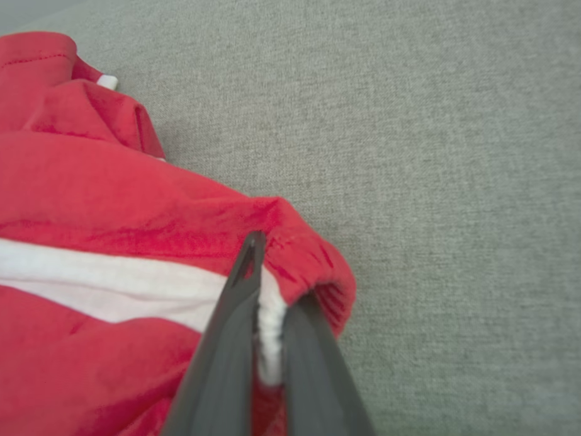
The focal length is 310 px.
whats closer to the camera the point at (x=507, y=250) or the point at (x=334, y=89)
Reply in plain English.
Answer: In this photo, of the point at (x=507, y=250) and the point at (x=334, y=89), the one closer to the camera is the point at (x=507, y=250).
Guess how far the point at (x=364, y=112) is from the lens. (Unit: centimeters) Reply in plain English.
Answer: The camera is separated from the point at (x=364, y=112) by 13.3 centimeters.
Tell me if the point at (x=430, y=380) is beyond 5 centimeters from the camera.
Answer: yes
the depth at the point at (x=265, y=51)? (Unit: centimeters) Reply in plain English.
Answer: Relative to the camera, the point at (x=265, y=51) sits at a depth of 15.7 centimeters.
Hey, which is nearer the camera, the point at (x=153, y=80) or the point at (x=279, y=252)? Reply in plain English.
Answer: When the point at (x=153, y=80) and the point at (x=279, y=252) are compared by distance to the camera, the closer is the point at (x=279, y=252).
